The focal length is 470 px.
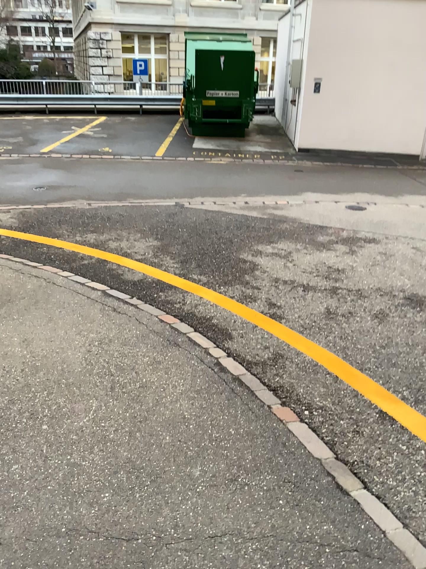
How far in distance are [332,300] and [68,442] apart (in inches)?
95.4

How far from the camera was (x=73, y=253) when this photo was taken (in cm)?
463

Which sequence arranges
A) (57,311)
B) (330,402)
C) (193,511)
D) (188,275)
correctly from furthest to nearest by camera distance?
(188,275)
(57,311)
(330,402)
(193,511)

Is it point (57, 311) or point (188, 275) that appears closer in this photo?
point (57, 311)

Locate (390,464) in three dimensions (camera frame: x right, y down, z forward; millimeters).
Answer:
(833, 869, 2207)

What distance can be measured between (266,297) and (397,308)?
1036 millimetres

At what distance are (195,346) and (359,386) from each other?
3.44ft

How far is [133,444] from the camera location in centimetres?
225

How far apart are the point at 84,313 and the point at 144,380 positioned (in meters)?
0.97

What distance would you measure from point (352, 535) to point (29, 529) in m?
1.25

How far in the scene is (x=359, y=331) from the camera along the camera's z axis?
340 cm

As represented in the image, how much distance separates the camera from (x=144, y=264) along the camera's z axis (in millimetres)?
4488

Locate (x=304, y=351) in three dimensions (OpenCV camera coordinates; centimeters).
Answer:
(61, 48, 314)

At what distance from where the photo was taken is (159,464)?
2.14 metres

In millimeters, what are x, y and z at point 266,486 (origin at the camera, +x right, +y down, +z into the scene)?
(234, 899, 2041)

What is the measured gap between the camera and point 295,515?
6.25 ft

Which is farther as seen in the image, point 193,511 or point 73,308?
point 73,308

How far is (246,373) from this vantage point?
285 cm

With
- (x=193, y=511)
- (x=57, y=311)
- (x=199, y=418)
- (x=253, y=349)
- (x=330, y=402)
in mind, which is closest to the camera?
(x=193, y=511)

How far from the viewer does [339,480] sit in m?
2.09

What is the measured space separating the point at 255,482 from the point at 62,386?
122 centimetres

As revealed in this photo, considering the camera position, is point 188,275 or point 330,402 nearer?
point 330,402

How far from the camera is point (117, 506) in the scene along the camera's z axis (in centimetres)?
192
